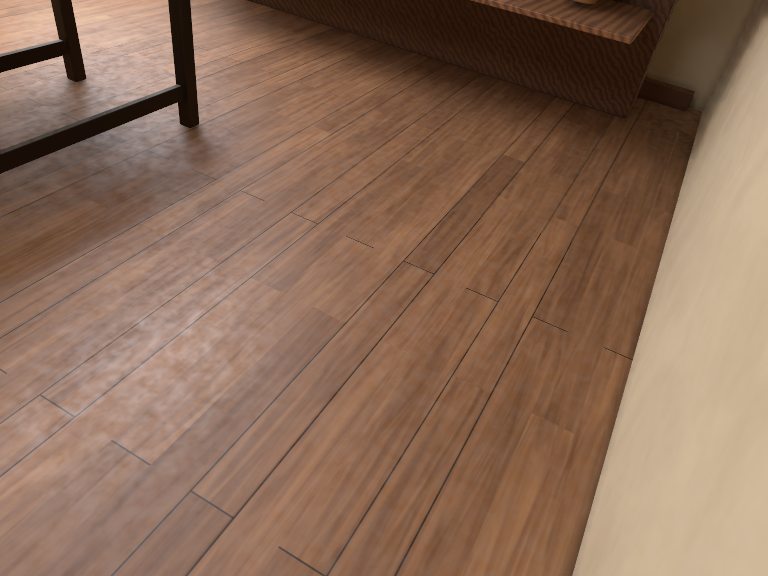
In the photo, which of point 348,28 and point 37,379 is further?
point 348,28

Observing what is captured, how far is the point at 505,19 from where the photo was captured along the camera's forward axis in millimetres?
3709

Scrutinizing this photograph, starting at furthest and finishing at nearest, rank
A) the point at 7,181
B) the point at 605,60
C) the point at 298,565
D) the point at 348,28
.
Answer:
the point at 348,28, the point at 605,60, the point at 7,181, the point at 298,565

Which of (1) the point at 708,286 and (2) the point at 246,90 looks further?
(2) the point at 246,90

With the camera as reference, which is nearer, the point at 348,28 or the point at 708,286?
the point at 708,286

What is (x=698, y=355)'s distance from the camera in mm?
1138

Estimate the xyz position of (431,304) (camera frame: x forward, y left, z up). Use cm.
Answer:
(207.2, -16.7, -5.8)

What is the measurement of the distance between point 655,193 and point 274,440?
2.337m

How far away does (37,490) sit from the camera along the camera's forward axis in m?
1.374

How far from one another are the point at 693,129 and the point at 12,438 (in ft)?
12.768

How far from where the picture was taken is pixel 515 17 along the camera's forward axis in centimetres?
367.5

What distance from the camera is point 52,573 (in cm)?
124.2

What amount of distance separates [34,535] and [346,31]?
12.704 ft

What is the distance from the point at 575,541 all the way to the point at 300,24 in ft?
12.923

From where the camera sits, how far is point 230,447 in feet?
5.015

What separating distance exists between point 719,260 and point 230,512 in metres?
1.275

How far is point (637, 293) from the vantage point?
228.4cm

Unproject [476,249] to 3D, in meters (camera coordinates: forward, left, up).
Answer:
(2.369, -0.373, 0.155)

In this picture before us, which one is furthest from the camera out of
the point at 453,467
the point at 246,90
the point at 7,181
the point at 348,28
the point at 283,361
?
the point at 348,28

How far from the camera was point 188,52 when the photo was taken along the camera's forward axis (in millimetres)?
2617

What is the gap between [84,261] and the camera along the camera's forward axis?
200.4cm

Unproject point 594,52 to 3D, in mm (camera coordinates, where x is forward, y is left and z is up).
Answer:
(3565, -1277, 1428)

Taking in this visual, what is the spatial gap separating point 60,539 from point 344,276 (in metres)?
1.171
